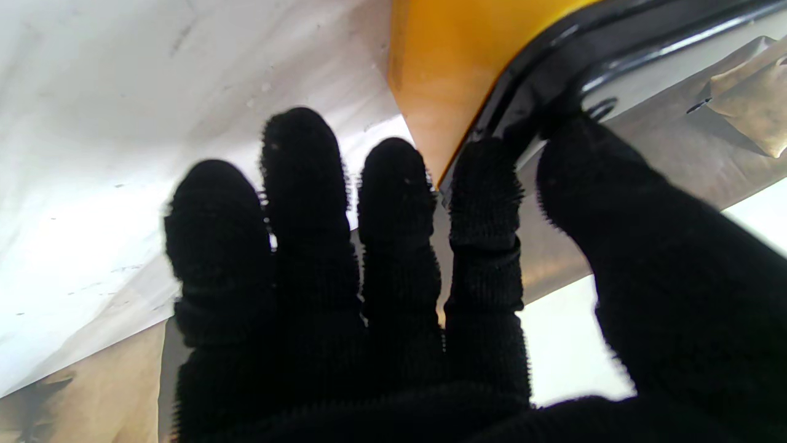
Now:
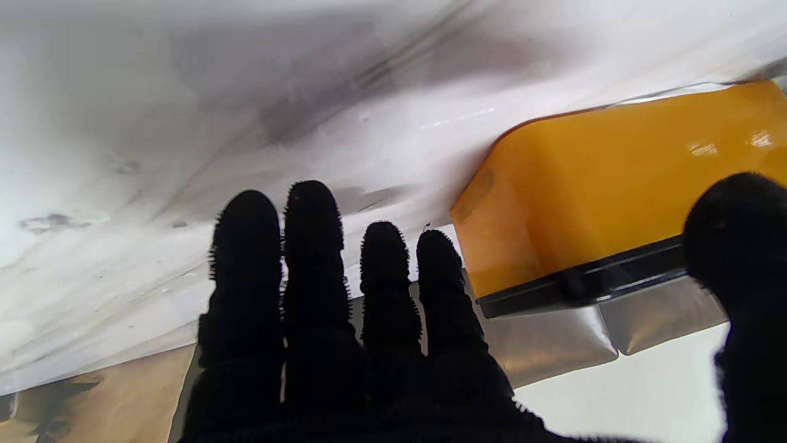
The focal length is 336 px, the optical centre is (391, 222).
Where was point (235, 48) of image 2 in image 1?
out of view
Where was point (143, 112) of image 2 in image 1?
out of view
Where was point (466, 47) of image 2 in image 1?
out of view
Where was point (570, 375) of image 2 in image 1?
[581, 282]
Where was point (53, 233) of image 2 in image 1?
out of view
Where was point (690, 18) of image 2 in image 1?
out of view
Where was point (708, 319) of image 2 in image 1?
[734, 193]
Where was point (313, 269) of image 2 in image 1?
on the gripper
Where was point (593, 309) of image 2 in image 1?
hidden
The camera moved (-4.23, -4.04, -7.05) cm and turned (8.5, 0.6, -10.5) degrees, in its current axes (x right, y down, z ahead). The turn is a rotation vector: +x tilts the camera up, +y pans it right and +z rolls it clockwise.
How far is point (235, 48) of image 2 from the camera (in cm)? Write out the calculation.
Match in image 1: out of view, so can't triangulate
Depth ≈ 7.2 cm
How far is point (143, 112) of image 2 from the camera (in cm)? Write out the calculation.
Match in image 1: out of view, so can't triangulate
Depth ≈ 8.0 cm
